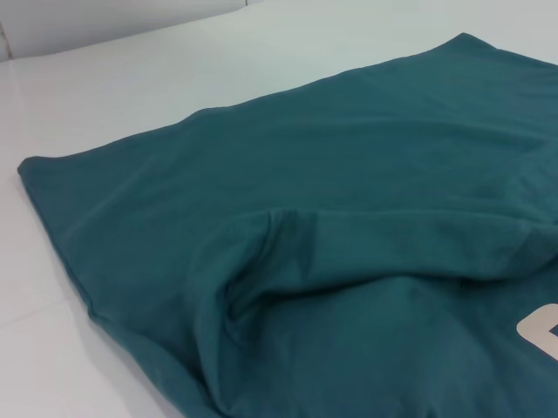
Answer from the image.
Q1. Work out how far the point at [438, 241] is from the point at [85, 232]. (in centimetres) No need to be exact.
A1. 24

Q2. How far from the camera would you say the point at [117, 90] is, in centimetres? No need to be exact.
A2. 63

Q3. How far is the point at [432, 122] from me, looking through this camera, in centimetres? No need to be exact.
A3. 48

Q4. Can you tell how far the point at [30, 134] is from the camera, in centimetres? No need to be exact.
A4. 55

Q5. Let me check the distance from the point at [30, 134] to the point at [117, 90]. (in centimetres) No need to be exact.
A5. 13

